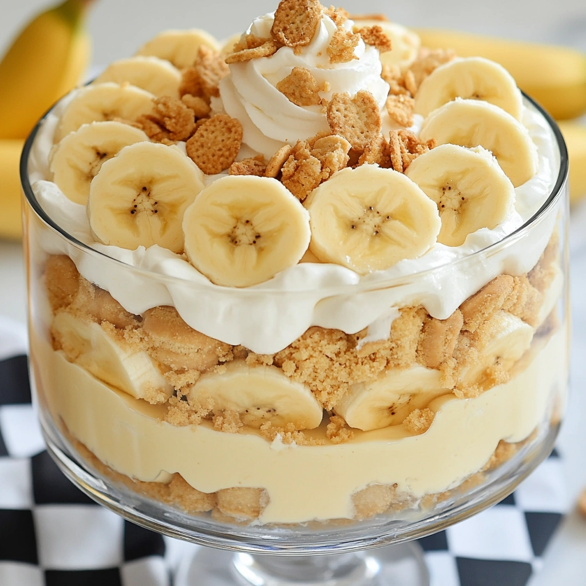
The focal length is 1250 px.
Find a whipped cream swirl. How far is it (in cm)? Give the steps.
Position in the image: (276, 106)
Opposite edges: (228, 114), (377, 52)
Size in the image = √((377 − 228)² + (114 − 52)²) = 161 px
Physical size ≈ 5.2 cm
Distance from the camera = focal length × physical size / size in the image = 1250 × 5.2 / 161 = 40.4 cm
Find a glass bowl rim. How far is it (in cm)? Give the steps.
Position in the image: (299, 291)
Opposite edges: (52, 229), (549, 209)
Size in the image = √((549 − 52)² + (229 − 209)²) = 497 px
Physical size ≈ 13.6 cm
Distance from the camera = focal length × physical size / size in the image = 1250 × 13.6 / 497 = 34.2 cm
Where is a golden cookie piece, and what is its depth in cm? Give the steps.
Position in the image: (179, 341)
Opposite edges: (142, 320), (217, 363)
Size in the image = √((217 − 142)² + (363 − 320)²) = 86 px
Physical size ≈ 2.4 cm
Distance from the camera = focal length × physical size / size in the image = 1250 × 2.4 / 86 = 34.9 cm
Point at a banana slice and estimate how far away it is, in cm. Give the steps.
Position in the image: (370, 218)
Opposite edges: (311, 218), (440, 221)
Size in the image = √((440 − 311)² + (221 − 218)²) = 129 px
Physical size ≈ 3.6 cm
Distance from the camera = focal length × physical size / size in the image = 1250 × 3.6 / 129 = 34.9 cm
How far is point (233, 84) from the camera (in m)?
0.410
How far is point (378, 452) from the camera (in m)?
0.351
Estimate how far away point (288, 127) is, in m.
0.393
